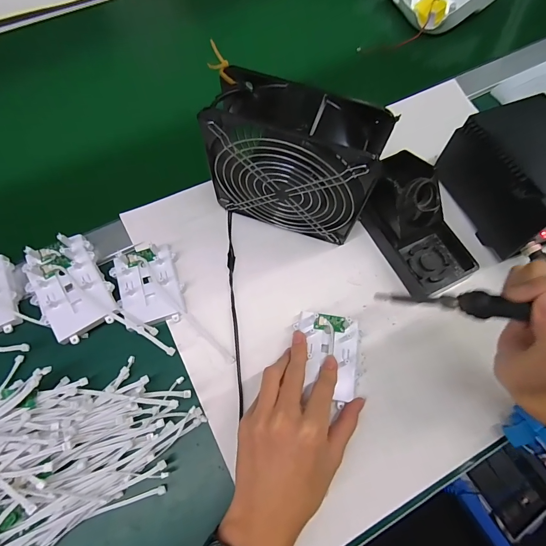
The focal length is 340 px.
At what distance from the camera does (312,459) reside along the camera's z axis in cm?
24.8

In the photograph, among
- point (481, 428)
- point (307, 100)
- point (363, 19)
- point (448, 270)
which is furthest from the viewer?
point (363, 19)

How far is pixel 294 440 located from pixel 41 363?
9.91 inches

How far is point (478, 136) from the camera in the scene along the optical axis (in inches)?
13.86

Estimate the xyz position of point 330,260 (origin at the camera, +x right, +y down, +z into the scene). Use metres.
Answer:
(0.065, -0.014, 0.383)

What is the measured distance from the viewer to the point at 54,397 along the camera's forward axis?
309mm

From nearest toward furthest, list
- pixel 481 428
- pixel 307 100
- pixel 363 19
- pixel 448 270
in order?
pixel 307 100 < pixel 481 428 < pixel 448 270 < pixel 363 19

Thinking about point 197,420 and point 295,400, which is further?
point 197,420

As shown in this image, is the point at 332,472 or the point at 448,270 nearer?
the point at 332,472

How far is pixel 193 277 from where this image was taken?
0.375 meters

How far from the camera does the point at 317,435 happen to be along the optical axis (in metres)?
0.247

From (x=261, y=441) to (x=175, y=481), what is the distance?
106 millimetres

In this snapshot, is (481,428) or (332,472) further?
(481,428)

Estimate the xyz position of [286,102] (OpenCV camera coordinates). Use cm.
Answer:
(1.1, -13.1, 26.3)

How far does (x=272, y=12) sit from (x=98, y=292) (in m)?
0.624

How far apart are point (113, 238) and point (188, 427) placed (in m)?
0.237

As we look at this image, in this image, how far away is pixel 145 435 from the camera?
0.307 metres

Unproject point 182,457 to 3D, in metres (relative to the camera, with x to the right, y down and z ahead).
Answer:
(-0.082, 0.168, 0.309)

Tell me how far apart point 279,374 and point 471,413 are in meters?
0.188

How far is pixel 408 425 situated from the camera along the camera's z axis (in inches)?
13.08

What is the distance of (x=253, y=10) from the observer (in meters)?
0.645

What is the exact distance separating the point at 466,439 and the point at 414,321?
0.372 feet

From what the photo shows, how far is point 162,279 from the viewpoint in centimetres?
35.1
